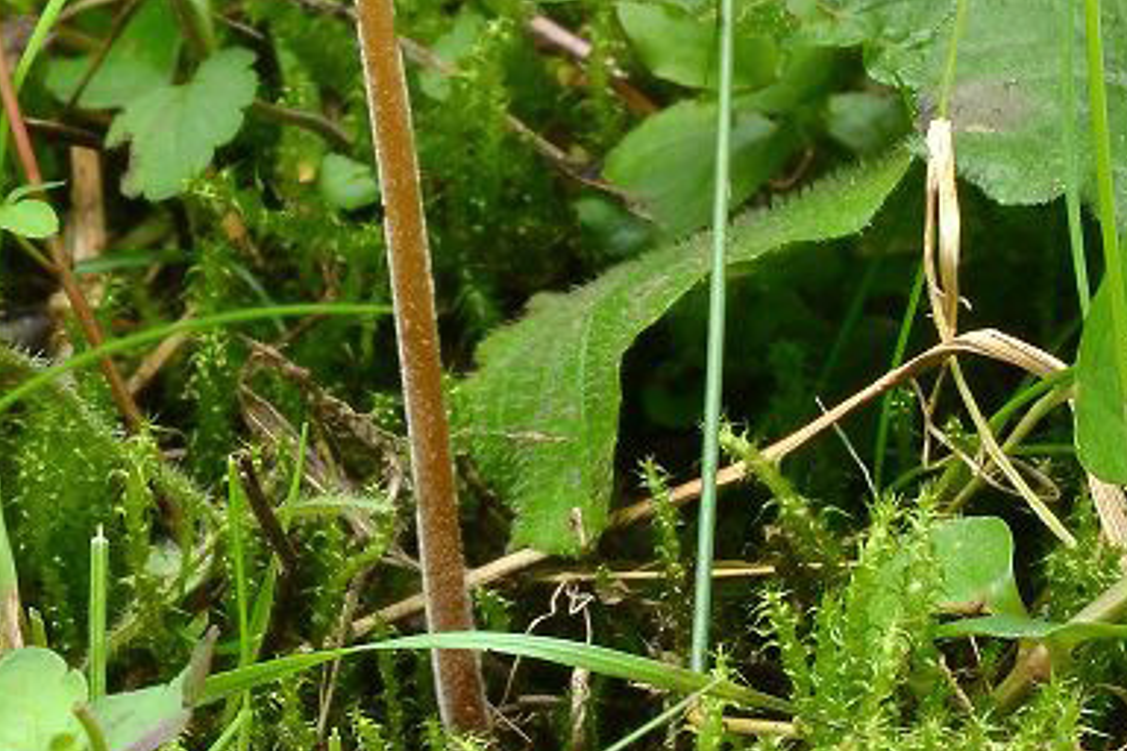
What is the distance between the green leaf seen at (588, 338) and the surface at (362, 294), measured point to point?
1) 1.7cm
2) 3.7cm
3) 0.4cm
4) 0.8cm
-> 2)
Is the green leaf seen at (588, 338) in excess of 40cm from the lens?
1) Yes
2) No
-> 2)
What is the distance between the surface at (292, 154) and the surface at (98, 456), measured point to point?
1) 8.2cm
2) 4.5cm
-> 2)
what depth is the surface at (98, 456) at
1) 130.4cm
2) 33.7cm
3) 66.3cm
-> 2)
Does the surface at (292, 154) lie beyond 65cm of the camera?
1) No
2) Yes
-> 1)
